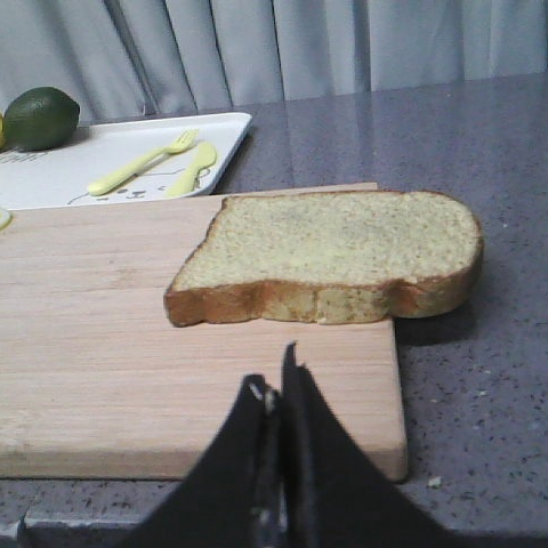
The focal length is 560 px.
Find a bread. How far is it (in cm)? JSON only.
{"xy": [335, 257], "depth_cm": 26.9}
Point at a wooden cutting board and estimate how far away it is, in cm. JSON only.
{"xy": [56, 344], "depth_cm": 26.1}
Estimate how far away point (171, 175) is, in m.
0.508
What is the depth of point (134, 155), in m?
0.581
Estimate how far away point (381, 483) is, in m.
0.074
